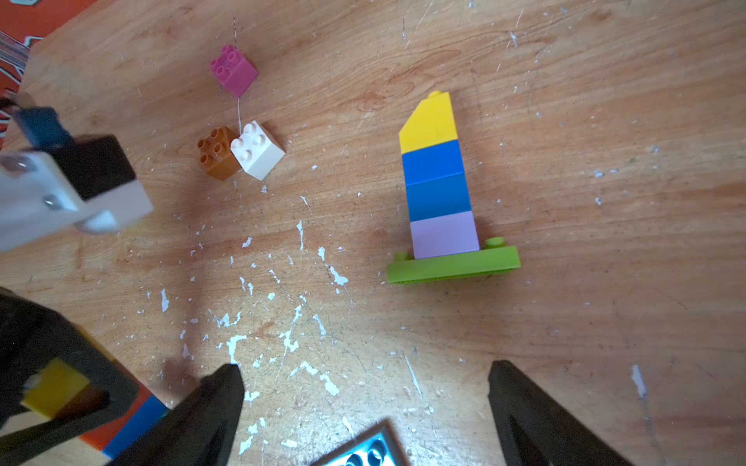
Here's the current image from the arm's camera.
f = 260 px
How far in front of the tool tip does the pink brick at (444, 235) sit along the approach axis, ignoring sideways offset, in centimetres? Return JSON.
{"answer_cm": 5.7}

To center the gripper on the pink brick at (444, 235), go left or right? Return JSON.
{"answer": "right"}

